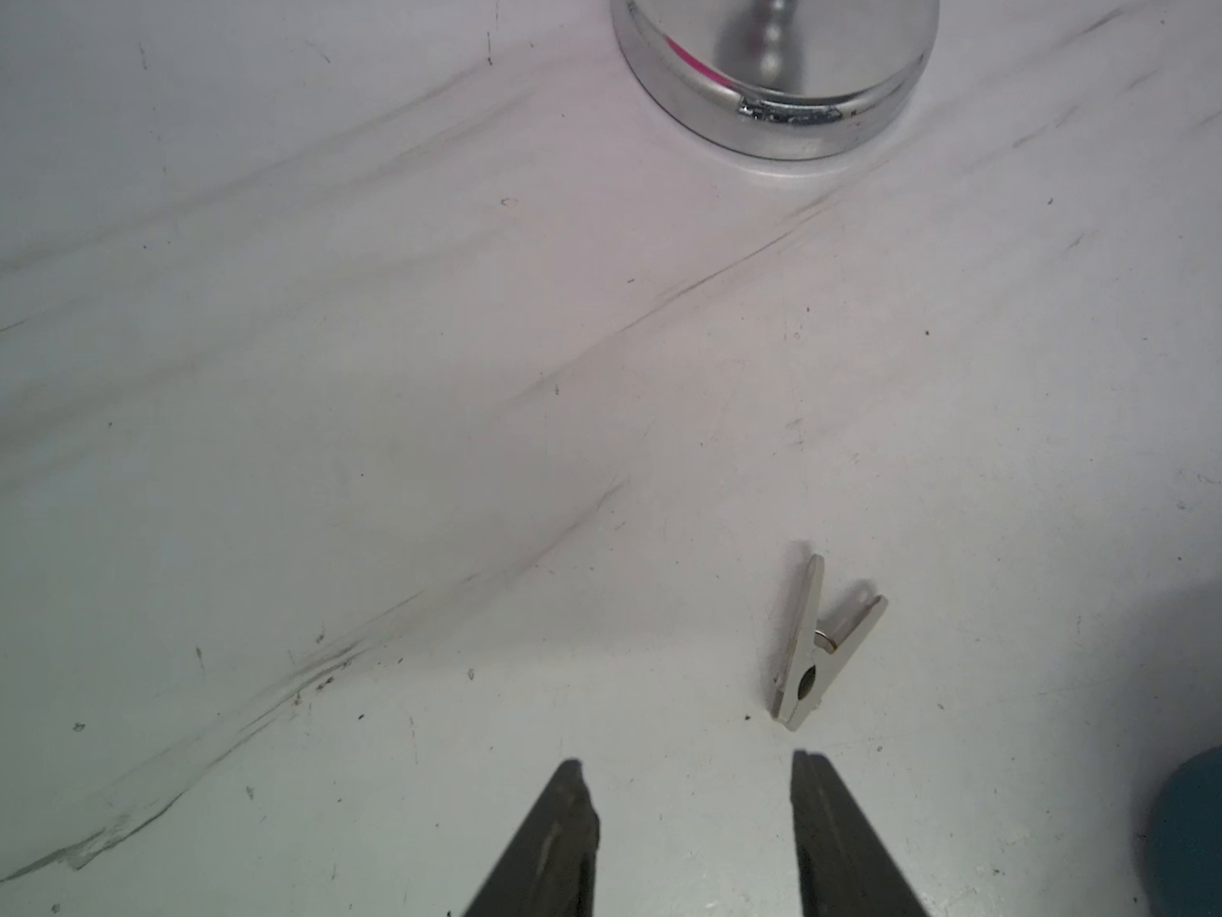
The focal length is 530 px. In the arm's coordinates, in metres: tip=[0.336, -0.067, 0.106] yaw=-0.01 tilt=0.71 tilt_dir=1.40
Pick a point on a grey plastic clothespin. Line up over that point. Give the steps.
Grey plastic clothespin: pixel (823, 650)
Where the gripper would land: (639, 695)
Error right in the picture ~ 0.065 m
Error up in the picture ~ 0.013 m
Picture right, in the arm's axes = (cos(yaw), sin(yaw)) = (cos(-0.01), sin(-0.01)) = (1.000, -0.010)
Picture up, in the arm's axes = (-sin(yaw), cos(yaw)) = (0.010, 1.000)
Move = error right * picture right + error up * picture up = 0.065 * (1.000, -0.010) + 0.013 * (0.010, 1.000) = (0.065, 0.012) m
Target = tip + move = (0.336, -0.067) + (0.065, 0.012) = (0.401, -0.055) m
Distance to move = sqrt(0.065**2 + 0.012**2) = 0.066 m
Lined up before moving (within 0.02 m)? 0.066 >= 0.02, so no
